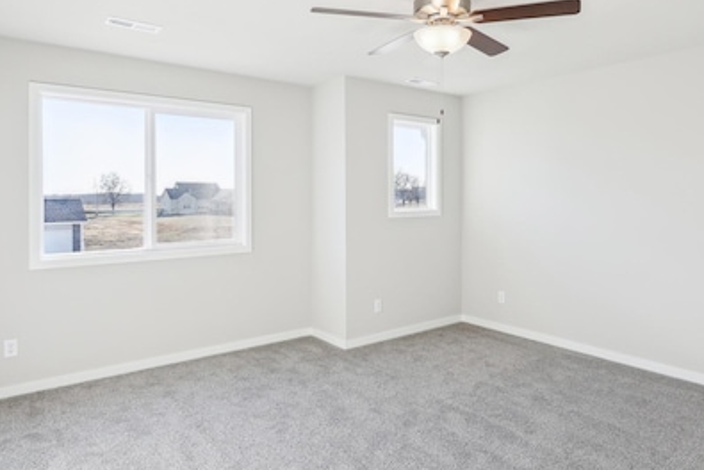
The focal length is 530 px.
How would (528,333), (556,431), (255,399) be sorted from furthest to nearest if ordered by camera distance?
1. (528,333)
2. (255,399)
3. (556,431)

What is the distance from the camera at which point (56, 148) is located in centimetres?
403

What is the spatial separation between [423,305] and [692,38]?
3.30 m

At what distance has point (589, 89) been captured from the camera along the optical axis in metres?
4.30

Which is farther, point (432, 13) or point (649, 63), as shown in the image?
point (649, 63)

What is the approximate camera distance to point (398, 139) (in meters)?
5.26

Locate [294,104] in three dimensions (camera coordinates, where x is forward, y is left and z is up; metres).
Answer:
(5.05, 0.53, 1.26)

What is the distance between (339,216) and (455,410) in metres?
2.08

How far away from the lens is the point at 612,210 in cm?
423

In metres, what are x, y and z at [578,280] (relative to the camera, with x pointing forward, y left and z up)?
(4.53, -2.00, -0.40)

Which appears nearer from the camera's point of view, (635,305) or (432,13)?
(432,13)

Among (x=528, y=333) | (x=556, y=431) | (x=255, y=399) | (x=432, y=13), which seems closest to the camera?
(x=432, y=13)

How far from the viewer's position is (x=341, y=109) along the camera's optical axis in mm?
4735

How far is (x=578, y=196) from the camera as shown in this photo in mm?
4479

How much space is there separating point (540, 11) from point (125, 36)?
278 cm

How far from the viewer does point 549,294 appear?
479cm

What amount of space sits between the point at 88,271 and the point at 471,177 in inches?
142

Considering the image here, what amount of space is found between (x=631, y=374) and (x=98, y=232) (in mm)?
4218

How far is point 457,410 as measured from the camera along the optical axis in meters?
3.43

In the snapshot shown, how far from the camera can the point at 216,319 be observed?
4766mm

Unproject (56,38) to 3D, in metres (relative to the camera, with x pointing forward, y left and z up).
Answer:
(3.72, 2.00, 1.35)

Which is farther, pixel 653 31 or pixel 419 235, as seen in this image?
pixel 419 235

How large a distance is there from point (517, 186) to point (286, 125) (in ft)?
7.55
